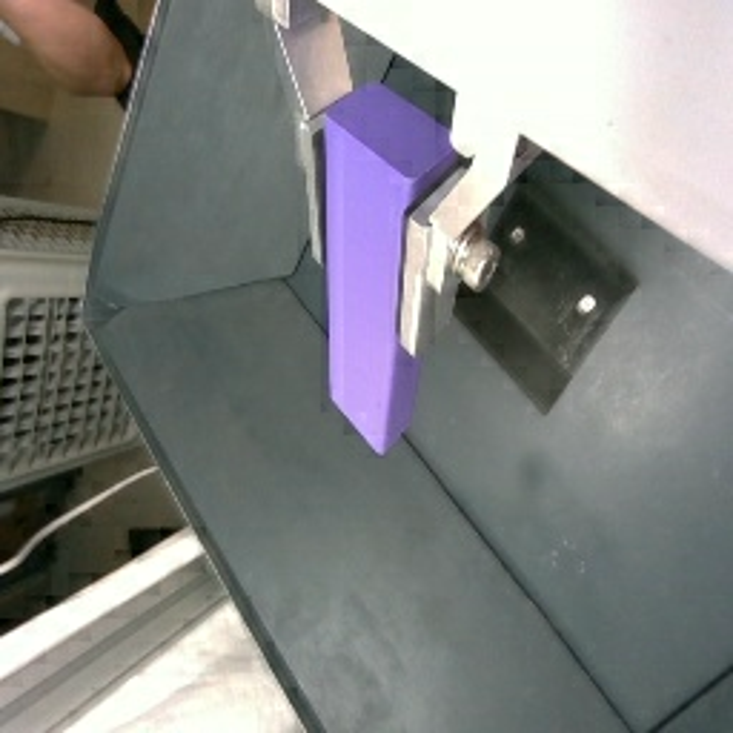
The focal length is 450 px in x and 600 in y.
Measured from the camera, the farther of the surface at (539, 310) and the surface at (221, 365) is the surface at (221, 365).
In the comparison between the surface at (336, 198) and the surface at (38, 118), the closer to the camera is the surface at (336, 198).
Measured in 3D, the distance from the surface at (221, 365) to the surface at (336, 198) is 410 millimetres.
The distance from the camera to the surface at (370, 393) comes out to 167 millimetres.
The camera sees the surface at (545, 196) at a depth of 394 millimetres.
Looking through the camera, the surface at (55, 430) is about 1316 millimetres away.
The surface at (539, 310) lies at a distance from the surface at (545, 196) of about 76 millimetres.
